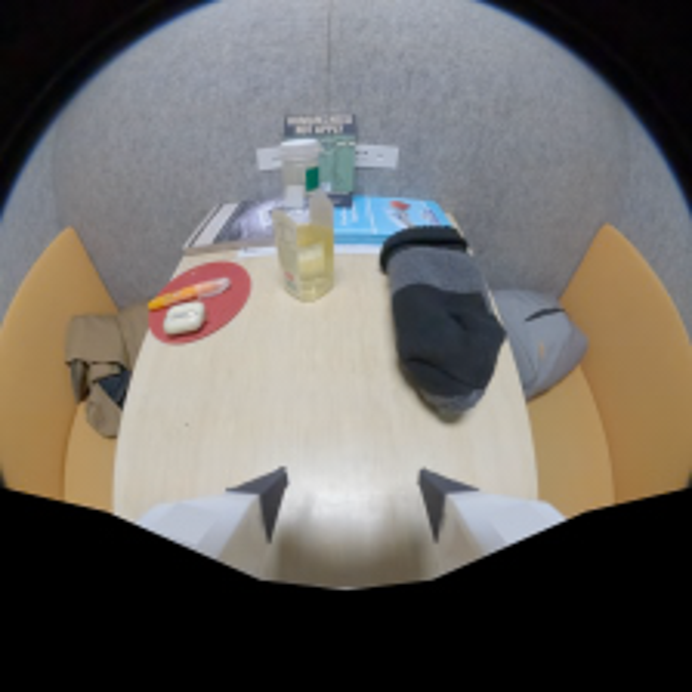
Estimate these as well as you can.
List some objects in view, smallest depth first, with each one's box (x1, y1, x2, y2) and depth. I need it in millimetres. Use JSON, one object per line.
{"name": "white bottle", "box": [281, 139, 321, 210], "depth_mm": 214}
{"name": "black and gray sock", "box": [380, 226, 504, 417], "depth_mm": 245}
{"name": "clear bottle", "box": [272, 139, 334, 303], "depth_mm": 260}
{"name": "white earbud case", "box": [164, 303, 207, 337], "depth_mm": 296}
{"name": "red round mat", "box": [148, 263, 250, 343], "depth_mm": 340}
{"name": "orange marker", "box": [148, 278, 232, 312], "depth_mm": 345}
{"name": "blue magazine", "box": [334, 195, 451, 244], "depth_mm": 463}
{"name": "gray bag", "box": [494, 290, 587, 399], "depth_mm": 476}

